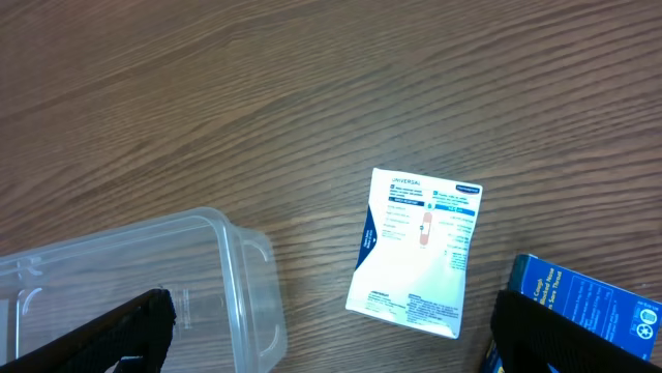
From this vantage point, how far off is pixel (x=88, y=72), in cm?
About 39.9 cm.
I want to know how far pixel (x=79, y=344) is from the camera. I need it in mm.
Somewhere near 63 mm.
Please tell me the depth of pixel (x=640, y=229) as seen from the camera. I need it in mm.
It's about 242 mm away.
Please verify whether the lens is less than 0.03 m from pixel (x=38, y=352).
no
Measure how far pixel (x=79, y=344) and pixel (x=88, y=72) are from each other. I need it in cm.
They're about 44.5 cm apart.
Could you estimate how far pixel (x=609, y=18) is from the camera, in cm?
The camera is 27.4 cm from pixel (x=609, y=18).
